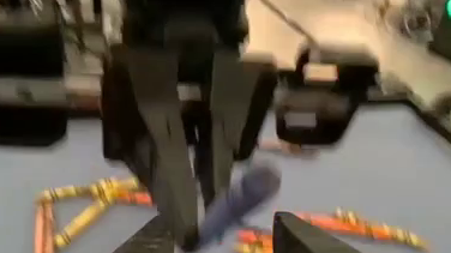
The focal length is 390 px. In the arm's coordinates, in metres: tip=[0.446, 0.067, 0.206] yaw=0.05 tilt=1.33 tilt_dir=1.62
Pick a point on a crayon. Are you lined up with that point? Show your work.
Crayon: pixel (236, 202)
Going straight down, the gripper lands at: (219, 236)
Gap right in the picture ≈ 0.004 m
Gap up in the picture ≈ 0.000 m
Picture right, in the arm's axes = (cos(yaw), sin(yaw)) = (cos(0.05), sin(0.05)) = (0.999, 0.050)
Picture up, in the arm's axes = (-sin(yaw), cos(yaw)) = (-0.050, 0.999)
Move = gap right × picture right + gap up × picture up = 0.004 × (0.999, 0.050) + 0.000 × (-0.050, 0.999) = (0.004, 0.000) m
Goal = tip + move = (0.446, 0.067) + (0.004, 0.000) = (0.450, 0.067) m
Length of the move = √(0.004² + 0.000²) = 0.004 m
Lined up (within 0.02 m)? 0.004 < 0.02, so yes
